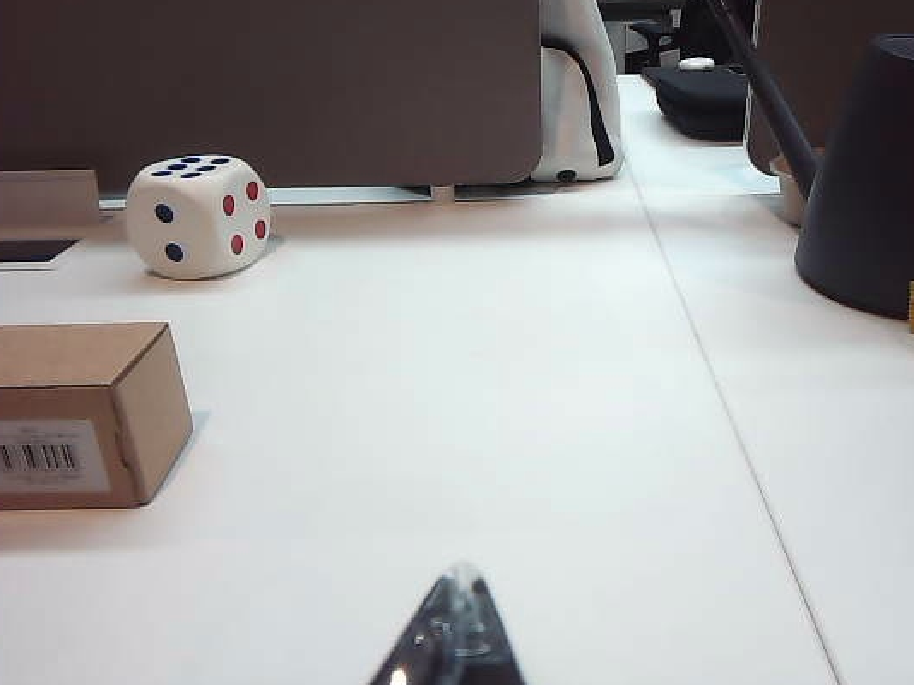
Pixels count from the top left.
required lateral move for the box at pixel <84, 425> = Left.
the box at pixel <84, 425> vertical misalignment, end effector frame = Down 6.3 inches.
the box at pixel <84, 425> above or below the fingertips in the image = Above.
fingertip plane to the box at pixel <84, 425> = 7.8 inches.
